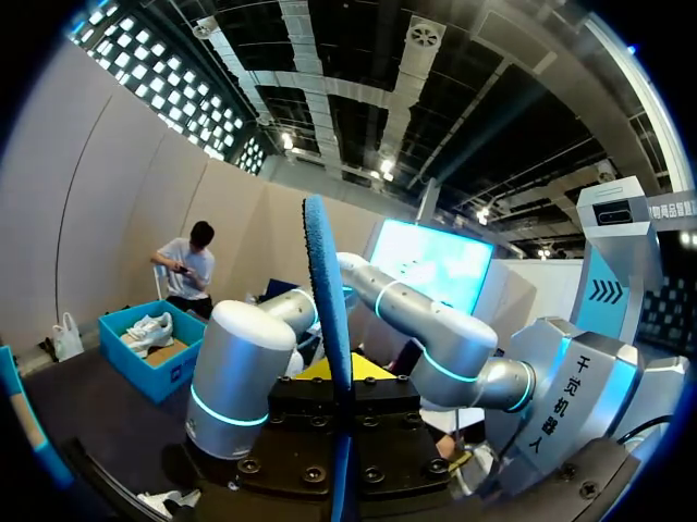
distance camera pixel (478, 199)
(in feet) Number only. 19.1
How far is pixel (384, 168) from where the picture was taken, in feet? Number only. 19.8
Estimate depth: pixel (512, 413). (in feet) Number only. 1.2
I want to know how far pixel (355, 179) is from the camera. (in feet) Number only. 23.6
